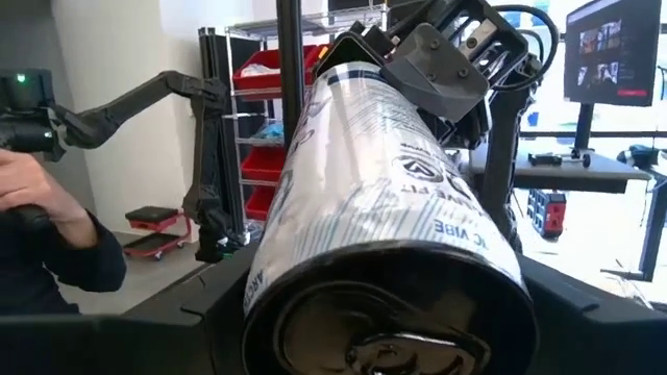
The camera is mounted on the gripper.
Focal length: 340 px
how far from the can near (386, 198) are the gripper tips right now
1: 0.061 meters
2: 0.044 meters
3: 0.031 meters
2
